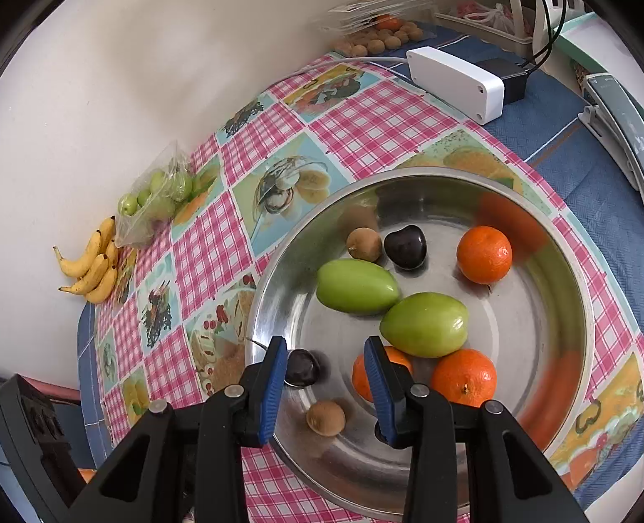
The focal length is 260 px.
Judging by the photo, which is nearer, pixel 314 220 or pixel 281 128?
pixel 314 220

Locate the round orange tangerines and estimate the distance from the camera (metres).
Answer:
(484,254), 0.127 metres

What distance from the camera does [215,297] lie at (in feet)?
0.822

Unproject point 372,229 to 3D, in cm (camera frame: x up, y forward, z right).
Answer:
(2.3, 18.0, 3.6)

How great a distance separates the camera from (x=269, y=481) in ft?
0.518

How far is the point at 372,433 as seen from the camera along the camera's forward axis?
145 millimetres

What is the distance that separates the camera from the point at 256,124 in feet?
1.123

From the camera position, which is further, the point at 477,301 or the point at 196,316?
the point at 196,316

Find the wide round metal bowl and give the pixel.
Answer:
(573, 283)

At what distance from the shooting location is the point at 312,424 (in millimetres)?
146

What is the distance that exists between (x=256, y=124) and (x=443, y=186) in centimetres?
30.3

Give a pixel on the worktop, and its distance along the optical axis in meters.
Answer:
(207, 250), 0.283 meters

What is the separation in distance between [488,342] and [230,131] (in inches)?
17.57

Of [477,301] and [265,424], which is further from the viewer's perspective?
[477,301]

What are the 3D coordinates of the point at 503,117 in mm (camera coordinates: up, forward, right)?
(146, 175, 178)

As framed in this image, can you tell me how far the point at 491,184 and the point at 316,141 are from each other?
7.59 inches

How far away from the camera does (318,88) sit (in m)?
0.305

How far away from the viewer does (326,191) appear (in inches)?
9.17

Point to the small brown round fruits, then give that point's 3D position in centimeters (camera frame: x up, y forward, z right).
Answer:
(326, 417), at (-10.1, 14.3, 0.3)

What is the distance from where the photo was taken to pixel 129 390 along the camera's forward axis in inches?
11.45

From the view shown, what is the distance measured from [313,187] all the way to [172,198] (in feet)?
0.769

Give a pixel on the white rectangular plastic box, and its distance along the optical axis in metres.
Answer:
[453,82], 0.177 metres
